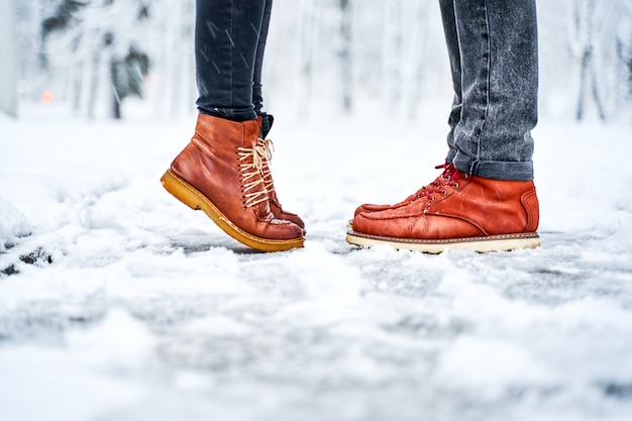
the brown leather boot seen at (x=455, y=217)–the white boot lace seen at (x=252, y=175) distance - 1.1 feet
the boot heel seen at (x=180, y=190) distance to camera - 4.0 feet
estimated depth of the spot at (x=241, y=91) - 4.0 feet
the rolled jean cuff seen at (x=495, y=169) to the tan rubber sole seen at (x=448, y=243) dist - 0.5 feet
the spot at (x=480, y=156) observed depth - 4.0 feet
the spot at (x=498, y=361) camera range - 2.6 feet
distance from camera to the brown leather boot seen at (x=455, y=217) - 4.1 feet
